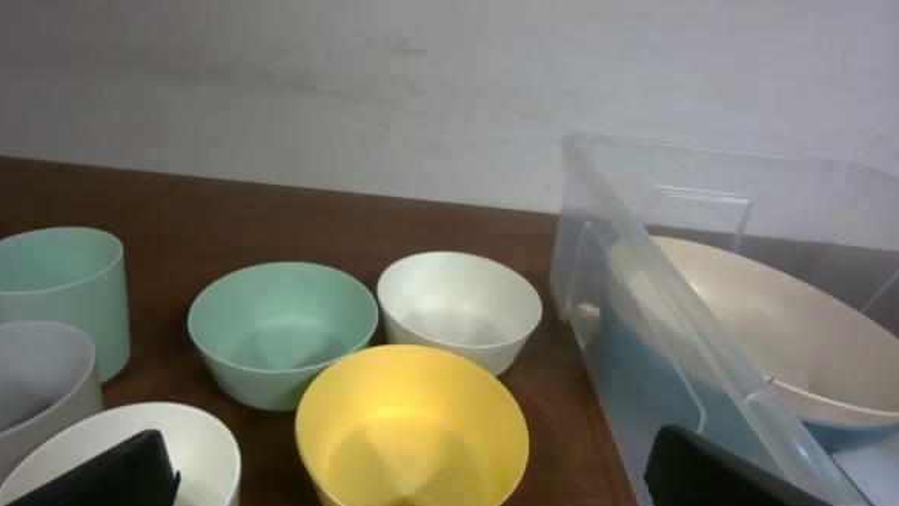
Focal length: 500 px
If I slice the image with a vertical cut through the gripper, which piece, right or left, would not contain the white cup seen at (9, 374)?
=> right
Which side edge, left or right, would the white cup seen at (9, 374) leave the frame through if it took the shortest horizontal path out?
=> left
